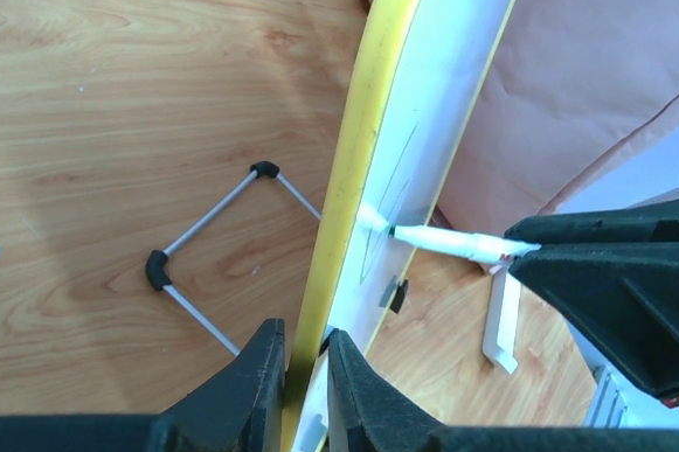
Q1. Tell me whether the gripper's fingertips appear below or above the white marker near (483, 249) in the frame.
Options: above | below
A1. below

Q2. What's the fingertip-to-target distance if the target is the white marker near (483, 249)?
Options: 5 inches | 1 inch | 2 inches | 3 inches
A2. 3 inches

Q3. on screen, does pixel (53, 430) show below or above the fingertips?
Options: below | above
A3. below

